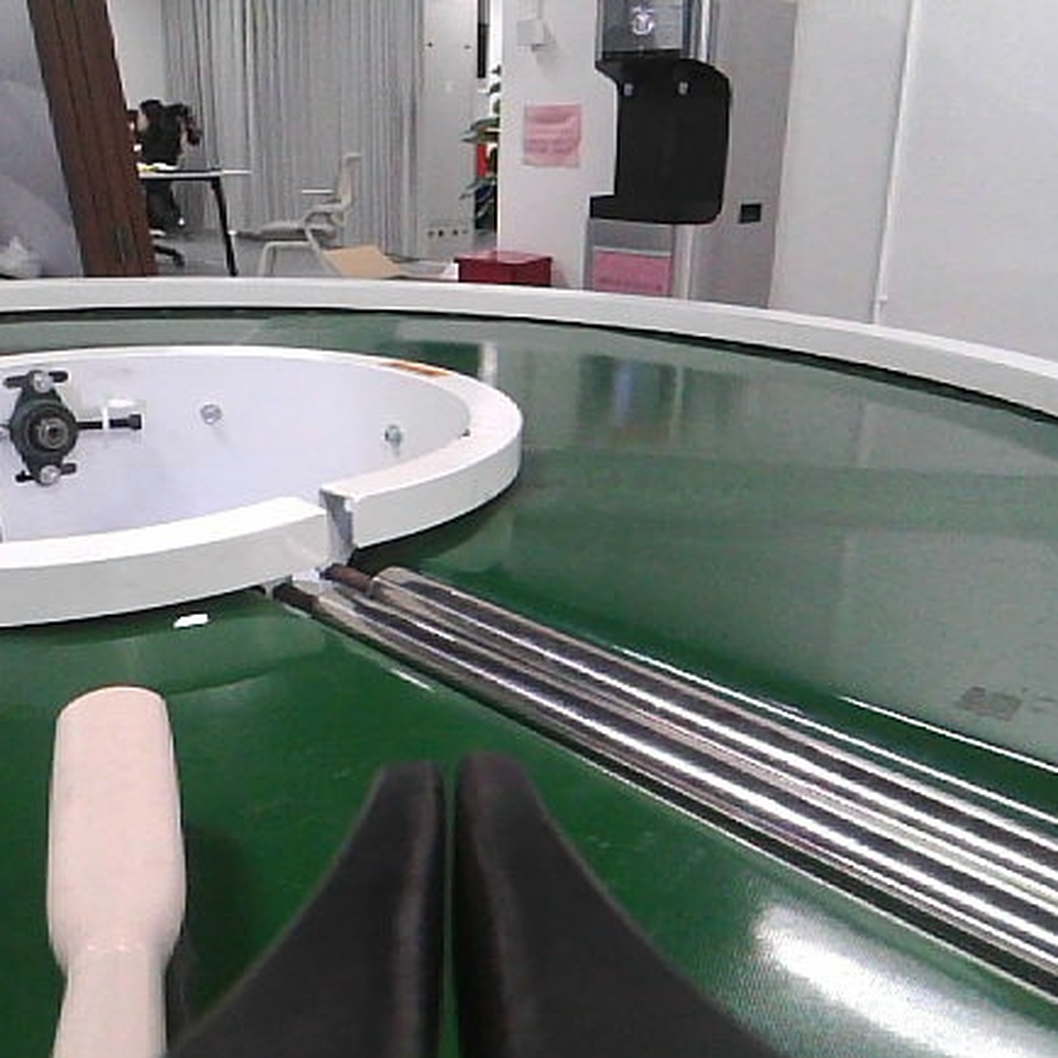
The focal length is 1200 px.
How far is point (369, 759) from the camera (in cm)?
50.5
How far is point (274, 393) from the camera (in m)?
1.151
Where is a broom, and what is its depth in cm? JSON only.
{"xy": [115, 856], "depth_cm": 33.9}
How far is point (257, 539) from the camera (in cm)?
66.5
